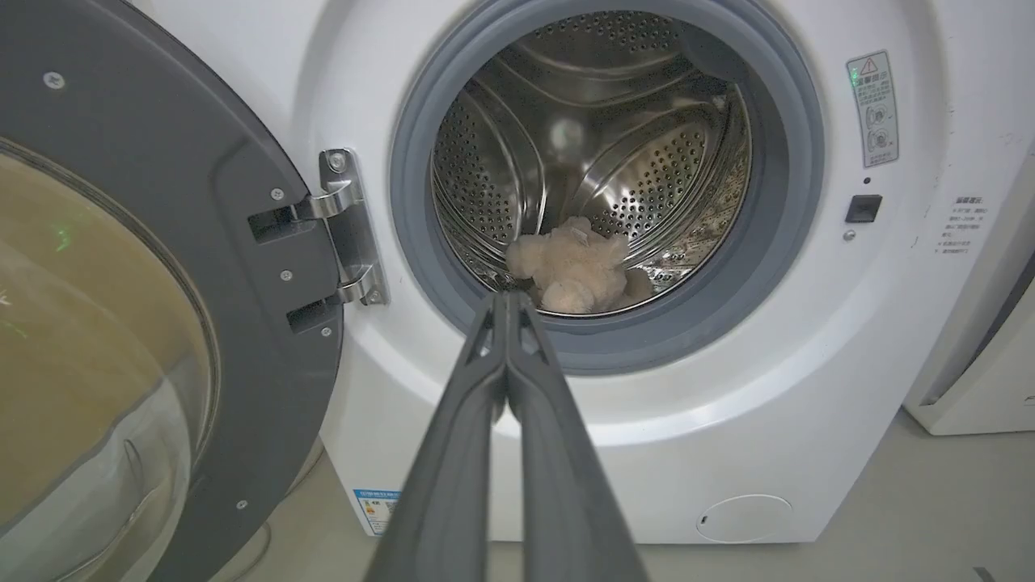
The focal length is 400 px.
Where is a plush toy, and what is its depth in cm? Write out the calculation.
Pixel: (576, 265)
Opposite edges: (507, 265), (622, 265)
Size in the image = 622 − 507 = 115 px
True size ≈ 16.6 cm
Depth = focal length × true size ÷ size in the image = 400 × 16.6 ÷ 115 = 57.7 cm
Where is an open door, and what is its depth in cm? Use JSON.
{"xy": [162, 284], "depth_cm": 22.7}
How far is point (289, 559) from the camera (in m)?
0.565
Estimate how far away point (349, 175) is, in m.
0.317
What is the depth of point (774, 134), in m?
0.301
